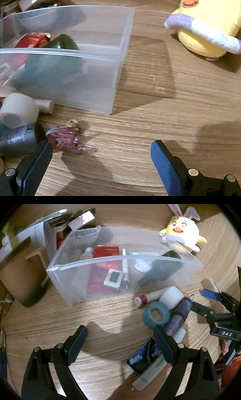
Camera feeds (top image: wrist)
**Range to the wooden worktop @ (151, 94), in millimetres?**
roughly 179 millimetres

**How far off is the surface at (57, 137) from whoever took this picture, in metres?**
roughly 0.120 metres

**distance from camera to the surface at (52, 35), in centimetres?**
roughly 25.0 centimetres

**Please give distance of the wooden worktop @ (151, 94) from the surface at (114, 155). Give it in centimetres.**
roughly 8.8 centimetres

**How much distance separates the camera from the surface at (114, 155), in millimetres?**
roughly 124 millimetres

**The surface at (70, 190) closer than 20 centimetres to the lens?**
yes

